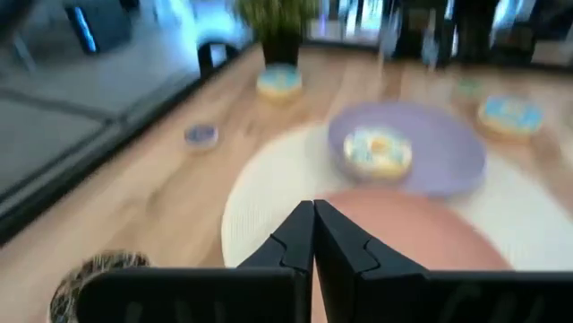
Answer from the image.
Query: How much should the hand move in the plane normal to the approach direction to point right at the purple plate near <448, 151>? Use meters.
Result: 0.203 m right, 0.059 m down
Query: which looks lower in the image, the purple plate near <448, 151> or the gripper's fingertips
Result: the gripper's fingertips
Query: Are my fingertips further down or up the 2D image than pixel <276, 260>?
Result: up
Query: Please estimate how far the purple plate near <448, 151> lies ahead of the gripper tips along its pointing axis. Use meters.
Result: 0.272 m
